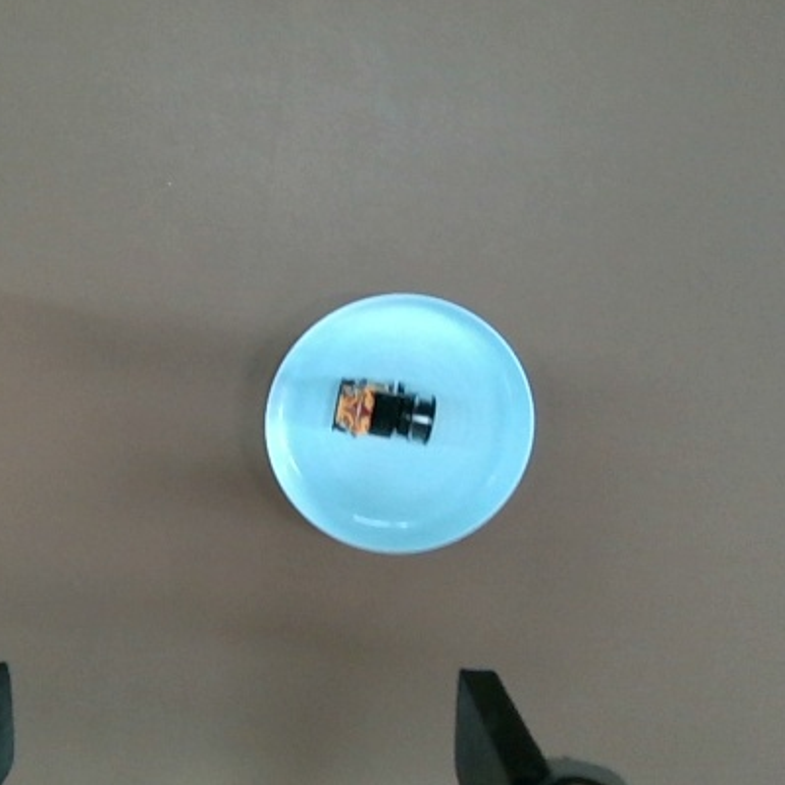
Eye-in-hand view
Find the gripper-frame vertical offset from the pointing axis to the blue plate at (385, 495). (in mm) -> Move 44 mm down.
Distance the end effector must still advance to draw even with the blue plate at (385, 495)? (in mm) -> Close to 374 mm.
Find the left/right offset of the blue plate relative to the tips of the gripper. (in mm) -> 81 mm to the right, approximately.
